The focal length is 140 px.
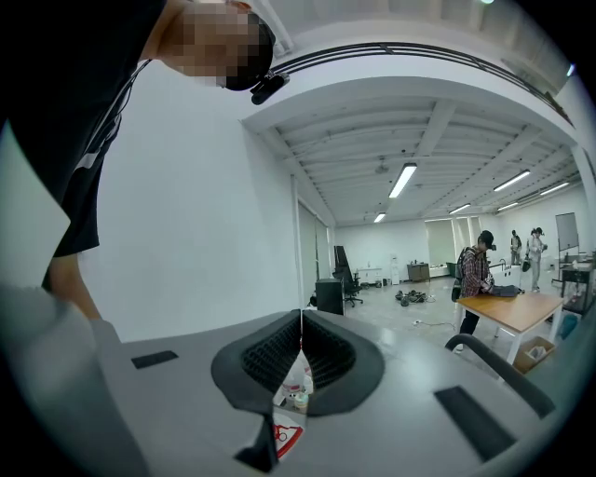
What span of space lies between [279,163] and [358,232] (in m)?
4.02

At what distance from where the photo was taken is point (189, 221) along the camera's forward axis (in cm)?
60.0

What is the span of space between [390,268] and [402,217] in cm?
186.3

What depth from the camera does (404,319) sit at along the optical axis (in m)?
2.19

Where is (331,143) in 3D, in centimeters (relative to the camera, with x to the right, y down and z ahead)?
(38.8, -127.3, 159.6)

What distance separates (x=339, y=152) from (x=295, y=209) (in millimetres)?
1035

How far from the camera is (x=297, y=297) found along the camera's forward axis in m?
1.77

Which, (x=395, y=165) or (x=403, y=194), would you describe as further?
(x=403, y=194)

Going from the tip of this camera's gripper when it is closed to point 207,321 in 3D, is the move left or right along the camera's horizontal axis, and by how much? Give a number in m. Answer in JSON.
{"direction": "left", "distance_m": 0.504}

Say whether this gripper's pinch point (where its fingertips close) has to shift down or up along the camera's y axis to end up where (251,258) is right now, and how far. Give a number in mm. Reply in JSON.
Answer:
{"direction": "down", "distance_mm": 82}

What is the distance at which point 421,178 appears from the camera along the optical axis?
2.19m

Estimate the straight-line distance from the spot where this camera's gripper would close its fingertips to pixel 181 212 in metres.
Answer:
0.76

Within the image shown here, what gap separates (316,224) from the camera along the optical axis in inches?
146.08

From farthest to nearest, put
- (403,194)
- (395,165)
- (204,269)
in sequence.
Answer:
(403,194) > (395,165) > (204,269)

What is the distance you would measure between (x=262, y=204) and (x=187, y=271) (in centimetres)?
84.6

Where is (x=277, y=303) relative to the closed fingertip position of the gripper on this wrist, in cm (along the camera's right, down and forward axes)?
(-22.5, 56.4, 121.0)

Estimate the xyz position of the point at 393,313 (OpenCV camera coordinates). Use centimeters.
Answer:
(200.9, 157.7, 253.6)

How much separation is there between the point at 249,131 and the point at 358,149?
144.3 centimetres

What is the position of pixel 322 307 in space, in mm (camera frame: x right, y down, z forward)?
(319, 998, 1967)

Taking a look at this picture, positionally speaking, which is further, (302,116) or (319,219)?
(319,219)

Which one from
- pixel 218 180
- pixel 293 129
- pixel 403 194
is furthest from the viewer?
pixel 403 194

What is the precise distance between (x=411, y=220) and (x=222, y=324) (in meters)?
5.86

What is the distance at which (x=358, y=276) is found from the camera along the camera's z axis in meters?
4.86

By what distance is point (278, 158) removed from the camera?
5.177 feet

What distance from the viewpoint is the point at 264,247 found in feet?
4.01

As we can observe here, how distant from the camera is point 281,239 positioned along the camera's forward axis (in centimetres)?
153.0

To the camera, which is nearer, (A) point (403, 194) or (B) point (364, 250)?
(A) point (403, 194)
